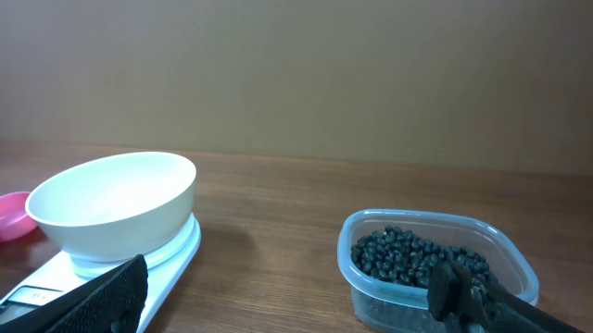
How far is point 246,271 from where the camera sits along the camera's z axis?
0.347 meters

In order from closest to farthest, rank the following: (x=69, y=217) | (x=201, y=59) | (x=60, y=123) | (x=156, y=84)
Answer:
(x=69, y=217), (x=201, y=59), (x=156, y=84), (x=60, y=123)

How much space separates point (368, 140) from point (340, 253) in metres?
0.375

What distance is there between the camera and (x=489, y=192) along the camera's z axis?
0.502 metres

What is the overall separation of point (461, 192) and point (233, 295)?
1.328ft

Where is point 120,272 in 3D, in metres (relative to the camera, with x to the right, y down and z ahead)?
(-0.047, 0.029, 0.081)

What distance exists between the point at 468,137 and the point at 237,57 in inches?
18.45

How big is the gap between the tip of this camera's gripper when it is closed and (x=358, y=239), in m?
0.234

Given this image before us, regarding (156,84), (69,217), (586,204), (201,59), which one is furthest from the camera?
(156,84)

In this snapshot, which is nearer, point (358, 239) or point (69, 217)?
point (358, 239)

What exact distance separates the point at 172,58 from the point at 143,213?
0.437m

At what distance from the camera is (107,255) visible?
28.8cm

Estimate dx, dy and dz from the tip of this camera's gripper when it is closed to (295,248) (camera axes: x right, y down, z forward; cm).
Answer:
(0.2, 7.1, 28.9)

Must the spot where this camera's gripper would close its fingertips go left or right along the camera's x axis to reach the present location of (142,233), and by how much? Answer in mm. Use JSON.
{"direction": "left", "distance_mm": 146}

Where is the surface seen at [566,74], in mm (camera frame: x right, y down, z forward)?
(455, -153, 496)

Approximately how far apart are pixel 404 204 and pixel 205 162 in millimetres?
397

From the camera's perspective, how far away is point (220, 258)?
367 mm

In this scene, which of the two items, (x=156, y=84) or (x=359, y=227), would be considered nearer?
(x=359, y=227)

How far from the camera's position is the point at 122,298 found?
0.265ft

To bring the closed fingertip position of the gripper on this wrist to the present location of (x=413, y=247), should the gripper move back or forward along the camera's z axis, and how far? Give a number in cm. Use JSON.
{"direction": "forward", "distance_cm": 20.2}

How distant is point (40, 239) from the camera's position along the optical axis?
1.321ft

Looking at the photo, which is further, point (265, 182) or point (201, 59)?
point (201, 59)

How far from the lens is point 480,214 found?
0.446m

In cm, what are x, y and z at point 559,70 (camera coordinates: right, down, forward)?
(44.3, -15.9, 49.6)

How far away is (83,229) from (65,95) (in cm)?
59.3

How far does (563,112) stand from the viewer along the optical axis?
520 millimetres

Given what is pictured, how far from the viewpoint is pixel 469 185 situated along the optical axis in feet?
1.725
